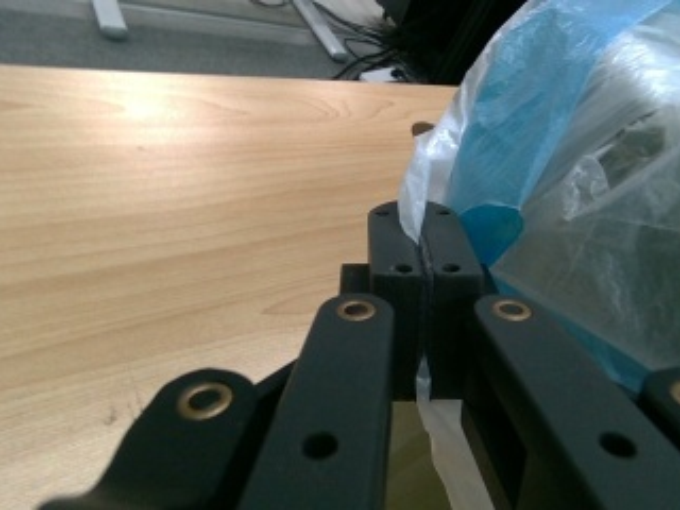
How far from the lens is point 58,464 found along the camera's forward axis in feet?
0.61

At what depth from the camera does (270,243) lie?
0.938 feet

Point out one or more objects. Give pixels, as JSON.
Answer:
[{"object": "bag", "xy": [632, 192]}]

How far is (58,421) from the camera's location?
0.19 m

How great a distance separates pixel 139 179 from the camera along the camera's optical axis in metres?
0.28

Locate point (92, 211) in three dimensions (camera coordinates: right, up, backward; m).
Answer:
(-0.132, 0.023, -0.258)

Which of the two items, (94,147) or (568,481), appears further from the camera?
(94,147)

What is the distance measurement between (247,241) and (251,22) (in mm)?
1662

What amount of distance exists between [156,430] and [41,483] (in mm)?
164

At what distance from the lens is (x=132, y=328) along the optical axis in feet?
0.74

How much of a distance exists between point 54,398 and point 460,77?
158.0 centimetres

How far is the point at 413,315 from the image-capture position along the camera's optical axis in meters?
0.09

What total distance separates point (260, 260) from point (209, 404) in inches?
8.45

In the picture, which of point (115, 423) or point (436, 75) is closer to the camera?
point (115, 423)

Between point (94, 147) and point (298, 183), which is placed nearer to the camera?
point (94, 147)

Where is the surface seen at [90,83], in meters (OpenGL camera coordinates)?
(-0.164, 0.113, -0.318)

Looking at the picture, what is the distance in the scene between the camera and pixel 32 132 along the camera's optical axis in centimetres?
27.7

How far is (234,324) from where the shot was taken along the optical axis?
0.24m
